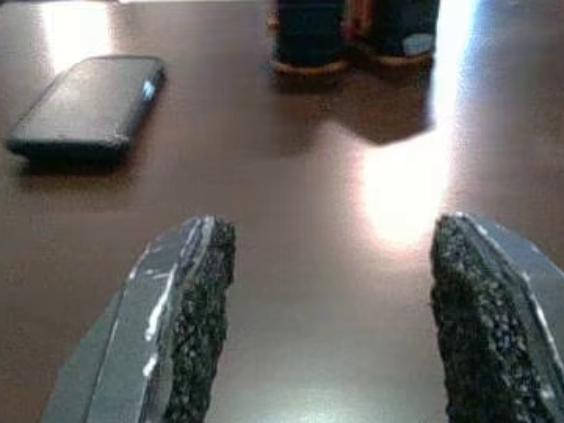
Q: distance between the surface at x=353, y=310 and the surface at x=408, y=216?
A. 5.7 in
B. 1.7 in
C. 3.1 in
C.
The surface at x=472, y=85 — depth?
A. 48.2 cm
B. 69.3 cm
A.
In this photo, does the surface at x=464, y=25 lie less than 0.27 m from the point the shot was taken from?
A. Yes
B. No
B.
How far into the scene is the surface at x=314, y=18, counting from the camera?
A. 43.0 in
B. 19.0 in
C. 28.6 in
B.
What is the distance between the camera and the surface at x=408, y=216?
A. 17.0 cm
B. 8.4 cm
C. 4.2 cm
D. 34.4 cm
D.
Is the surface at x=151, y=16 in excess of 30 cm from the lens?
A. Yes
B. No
A.
